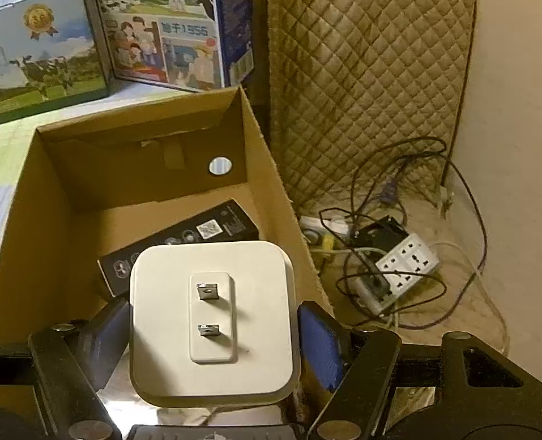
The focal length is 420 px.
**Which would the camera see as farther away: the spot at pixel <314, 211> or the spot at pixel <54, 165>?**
the spot at pixel <314, 211>

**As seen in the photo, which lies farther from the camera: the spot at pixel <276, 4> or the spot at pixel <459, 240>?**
the spot at pixel <459, 240>

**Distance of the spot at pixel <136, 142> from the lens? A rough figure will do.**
0.41m

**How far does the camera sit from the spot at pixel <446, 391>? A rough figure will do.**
0.07m

